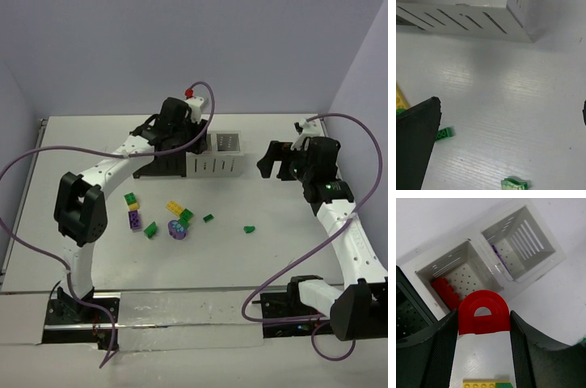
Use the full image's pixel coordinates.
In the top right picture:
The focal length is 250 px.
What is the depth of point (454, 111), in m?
0.396
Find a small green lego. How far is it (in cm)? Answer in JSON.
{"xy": [515, 187], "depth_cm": 33.3}
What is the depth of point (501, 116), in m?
0.373
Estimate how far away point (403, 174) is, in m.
0.103
